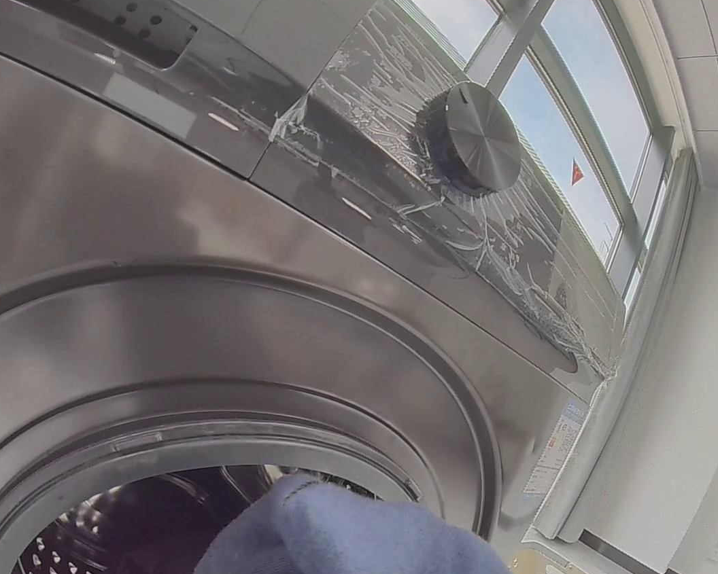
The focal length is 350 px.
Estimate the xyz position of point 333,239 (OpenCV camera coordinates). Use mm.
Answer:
(-11, -20, 154)

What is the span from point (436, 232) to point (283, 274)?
77mm

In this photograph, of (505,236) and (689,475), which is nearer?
(505,236)

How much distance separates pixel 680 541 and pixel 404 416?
8.006 feet

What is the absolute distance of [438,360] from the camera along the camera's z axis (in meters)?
0.195

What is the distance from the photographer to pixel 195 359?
144 millimetres

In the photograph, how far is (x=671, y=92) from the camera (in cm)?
156.9

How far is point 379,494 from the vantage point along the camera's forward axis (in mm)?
186

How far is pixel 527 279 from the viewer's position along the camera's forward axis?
0.676ft

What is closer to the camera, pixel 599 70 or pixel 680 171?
pixel 599 70

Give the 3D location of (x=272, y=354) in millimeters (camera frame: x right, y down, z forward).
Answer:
(-40, 30, 159)

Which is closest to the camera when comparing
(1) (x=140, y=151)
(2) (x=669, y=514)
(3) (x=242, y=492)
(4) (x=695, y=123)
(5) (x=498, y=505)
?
(1) (x=140, y=151)

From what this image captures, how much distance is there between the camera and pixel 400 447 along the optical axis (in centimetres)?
20.2

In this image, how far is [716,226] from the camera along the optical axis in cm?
172.6

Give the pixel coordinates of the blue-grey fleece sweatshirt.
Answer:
[370, 571]

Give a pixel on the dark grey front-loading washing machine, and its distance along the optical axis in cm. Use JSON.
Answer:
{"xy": [114, 245], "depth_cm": 11.8}

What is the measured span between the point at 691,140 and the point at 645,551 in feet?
9.116

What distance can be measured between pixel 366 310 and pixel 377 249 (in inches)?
1.15

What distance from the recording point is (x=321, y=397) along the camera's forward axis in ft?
0.571
